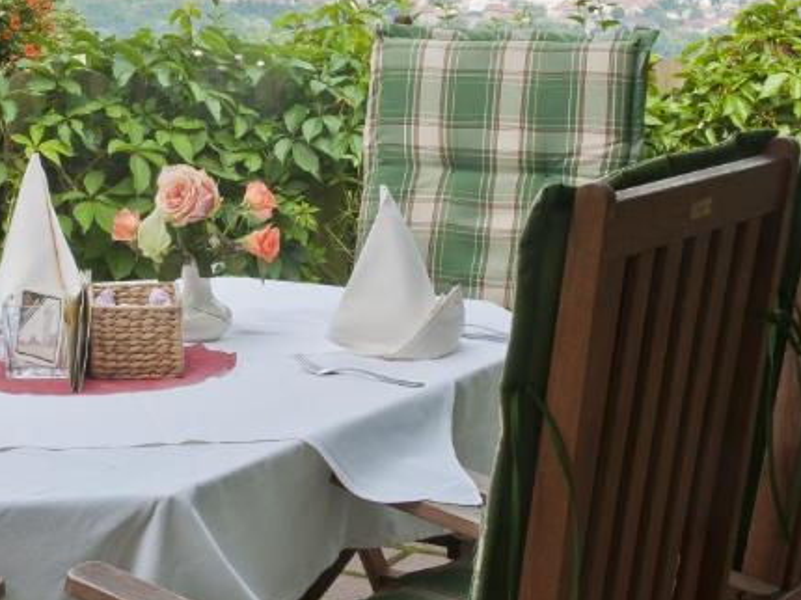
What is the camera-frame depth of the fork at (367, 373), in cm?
243.9
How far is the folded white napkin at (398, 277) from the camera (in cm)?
257.2
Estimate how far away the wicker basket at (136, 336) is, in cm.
236.3
